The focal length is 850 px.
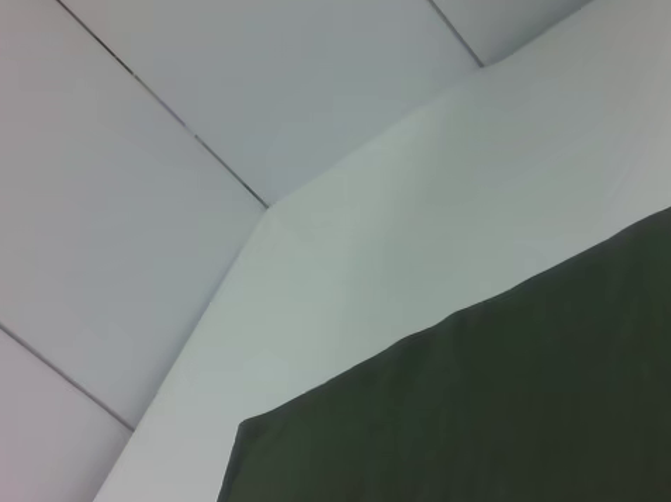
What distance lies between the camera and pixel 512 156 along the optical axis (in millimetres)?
741

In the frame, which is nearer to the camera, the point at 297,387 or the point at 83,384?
the point at 297,387

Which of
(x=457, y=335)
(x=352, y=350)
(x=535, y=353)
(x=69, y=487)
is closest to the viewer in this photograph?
(x=535, y=353)

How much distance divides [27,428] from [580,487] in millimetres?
670

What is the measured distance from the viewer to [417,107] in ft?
3.30

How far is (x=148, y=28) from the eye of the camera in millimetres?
1009

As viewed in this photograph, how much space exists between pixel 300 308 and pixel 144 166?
13.06 inches

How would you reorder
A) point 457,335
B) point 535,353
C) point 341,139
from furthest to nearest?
point 341,139
point 457,335
point 535,353

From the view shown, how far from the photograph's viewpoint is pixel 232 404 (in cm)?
80.5

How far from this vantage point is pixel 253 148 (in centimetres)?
110.1

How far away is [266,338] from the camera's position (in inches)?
33.78

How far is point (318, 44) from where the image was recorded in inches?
38.51

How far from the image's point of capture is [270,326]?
874mm

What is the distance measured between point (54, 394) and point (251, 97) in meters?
0.42

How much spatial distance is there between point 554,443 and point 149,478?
0.50 m

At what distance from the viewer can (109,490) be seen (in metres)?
0.89

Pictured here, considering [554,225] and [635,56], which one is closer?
[554,225]

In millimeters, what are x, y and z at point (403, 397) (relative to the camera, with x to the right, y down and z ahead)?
(47, 102, 587)

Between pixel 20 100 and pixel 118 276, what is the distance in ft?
0.73

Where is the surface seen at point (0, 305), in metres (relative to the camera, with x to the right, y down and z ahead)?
(-0.357, 0.059, 0.917)

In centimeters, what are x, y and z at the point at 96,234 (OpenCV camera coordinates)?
(-28.0, -1.9, 100.4)

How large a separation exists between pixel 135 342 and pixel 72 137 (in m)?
0.25
